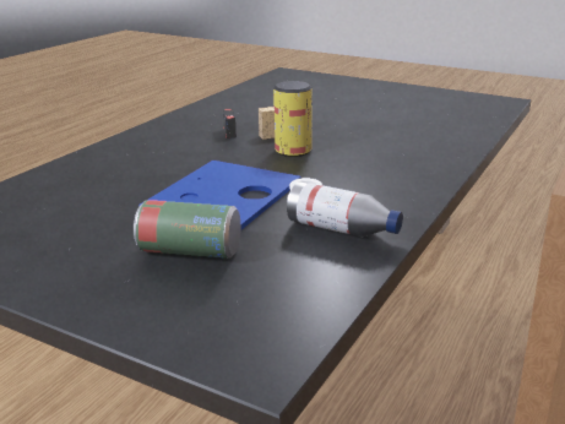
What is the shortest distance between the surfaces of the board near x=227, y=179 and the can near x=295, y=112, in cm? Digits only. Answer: 8.5
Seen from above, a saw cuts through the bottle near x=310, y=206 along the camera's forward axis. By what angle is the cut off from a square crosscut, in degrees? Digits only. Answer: 29
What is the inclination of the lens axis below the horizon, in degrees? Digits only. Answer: 26
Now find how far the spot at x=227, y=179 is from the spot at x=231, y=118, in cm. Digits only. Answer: 22.4
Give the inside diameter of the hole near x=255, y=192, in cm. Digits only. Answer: 5.2
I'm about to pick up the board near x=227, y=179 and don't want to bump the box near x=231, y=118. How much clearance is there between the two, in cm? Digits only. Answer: 13.5
